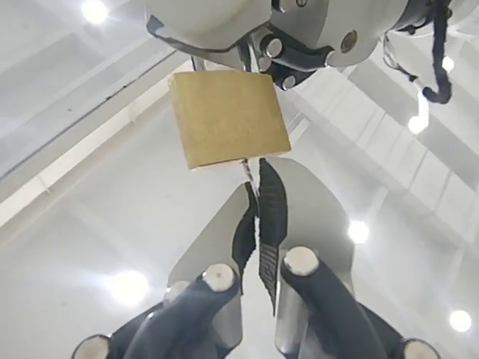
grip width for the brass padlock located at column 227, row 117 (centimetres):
4.5
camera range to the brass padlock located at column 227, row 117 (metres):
0.138
